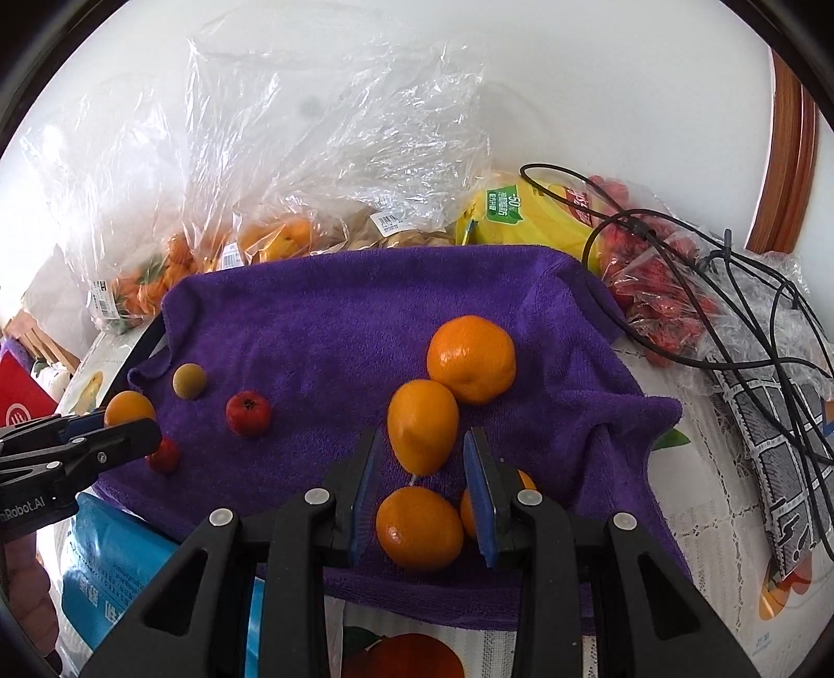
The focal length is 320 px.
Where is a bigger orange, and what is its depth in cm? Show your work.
Pixel: (471, 359)
Endpoints: (436, 331), (510, 386)
Size in the image = sqrt((510 - 436)**2 + (386 - 331)**2) = 92 px
Real size ~ 4.4 cm
Distance = focal length * real size / size in the image = 320 * 4.4 / 92 = 15.3 cm
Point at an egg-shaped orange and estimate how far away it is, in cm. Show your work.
Pixel: (422, 417)
Endpoints: (422, 379), (422, 476)
Size in the image = 476 - 379 = 97 px
Real size ~ 4.3 cm
Distance = focal length * real size / size in the image = 320 * 4.3 / 97 = 14.2 cm
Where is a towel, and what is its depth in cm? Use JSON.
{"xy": [339, 312], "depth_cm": 22.8}
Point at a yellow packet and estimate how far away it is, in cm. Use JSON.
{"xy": [521, 219], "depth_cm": 21.6}
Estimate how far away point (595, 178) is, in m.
0.248
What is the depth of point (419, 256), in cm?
21.6
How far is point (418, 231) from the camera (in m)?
0.226
